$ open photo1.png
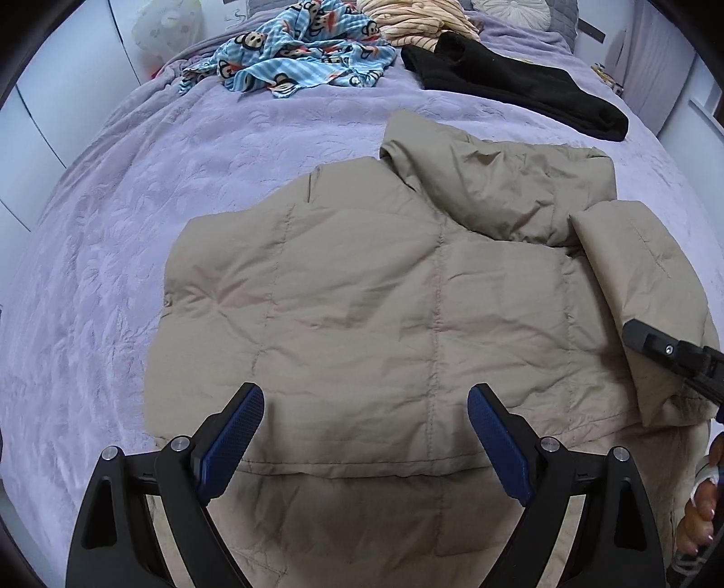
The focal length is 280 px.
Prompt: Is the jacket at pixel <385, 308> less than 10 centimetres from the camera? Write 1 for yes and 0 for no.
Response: 0

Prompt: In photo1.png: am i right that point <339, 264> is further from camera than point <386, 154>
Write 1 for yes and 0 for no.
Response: 0

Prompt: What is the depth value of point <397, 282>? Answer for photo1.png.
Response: Around 16.0 centimetres

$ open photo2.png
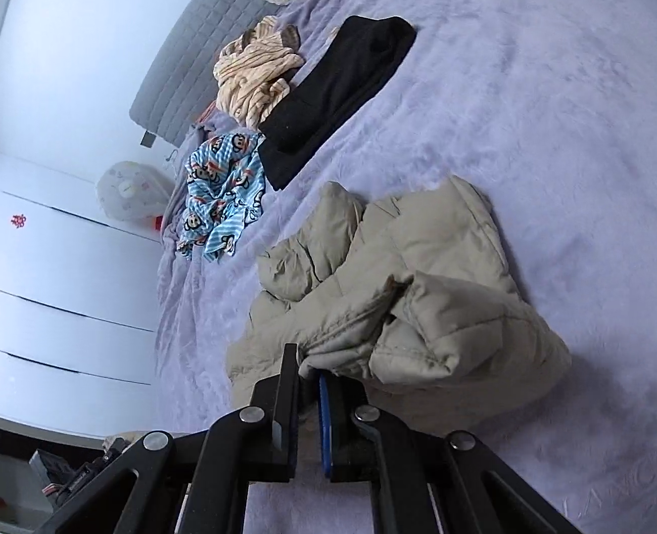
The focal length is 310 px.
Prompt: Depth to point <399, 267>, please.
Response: Around 35.0 centimetres

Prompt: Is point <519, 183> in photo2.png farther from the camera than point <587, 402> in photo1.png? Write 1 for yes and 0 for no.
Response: 1

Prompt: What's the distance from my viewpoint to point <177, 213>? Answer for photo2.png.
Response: Around 134.1 centimetres

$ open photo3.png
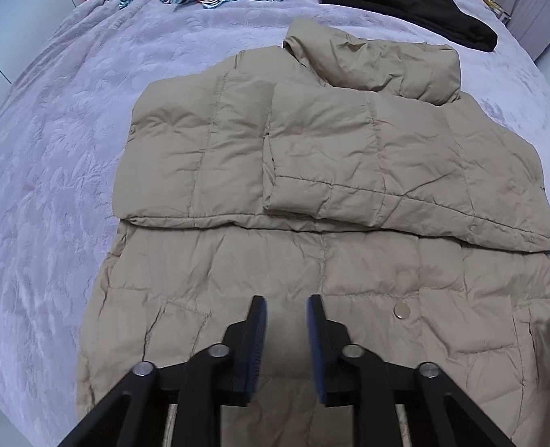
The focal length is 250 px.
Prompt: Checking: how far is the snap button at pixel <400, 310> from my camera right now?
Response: Around 17.5 centimetres

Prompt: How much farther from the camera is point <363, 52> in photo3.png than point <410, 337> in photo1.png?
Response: 8.0 centimetres

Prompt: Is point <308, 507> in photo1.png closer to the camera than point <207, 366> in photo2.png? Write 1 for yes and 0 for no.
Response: 1

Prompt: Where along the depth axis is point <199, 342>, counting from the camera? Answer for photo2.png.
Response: Around 82.8 centimetres

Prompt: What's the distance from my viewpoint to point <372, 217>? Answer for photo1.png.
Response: Around 17.7 centimetres

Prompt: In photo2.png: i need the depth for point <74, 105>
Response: Around 133.3 centimetres

